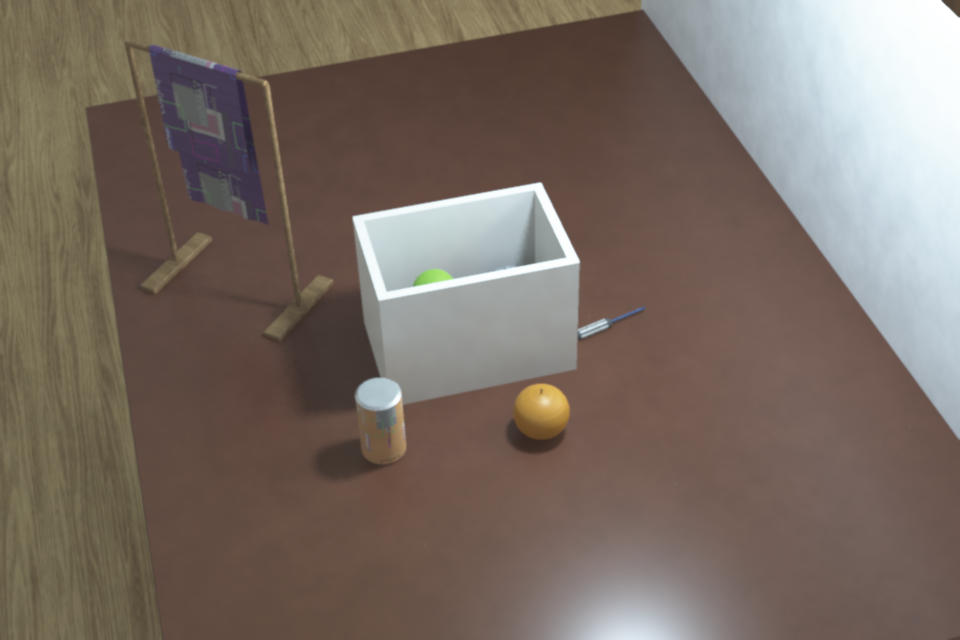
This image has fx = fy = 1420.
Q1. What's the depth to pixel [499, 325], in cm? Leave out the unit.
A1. 212

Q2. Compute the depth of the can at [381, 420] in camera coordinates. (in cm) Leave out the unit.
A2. 202

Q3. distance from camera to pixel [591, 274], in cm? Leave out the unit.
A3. 239

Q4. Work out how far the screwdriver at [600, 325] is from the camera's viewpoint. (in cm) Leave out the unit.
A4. 227

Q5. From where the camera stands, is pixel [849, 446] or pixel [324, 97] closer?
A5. pixel [849, 446]

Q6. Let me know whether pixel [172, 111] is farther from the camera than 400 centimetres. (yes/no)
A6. No

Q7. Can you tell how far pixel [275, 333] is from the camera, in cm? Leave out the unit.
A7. 228

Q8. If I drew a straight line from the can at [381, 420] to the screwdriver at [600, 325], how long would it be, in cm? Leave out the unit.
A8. 44

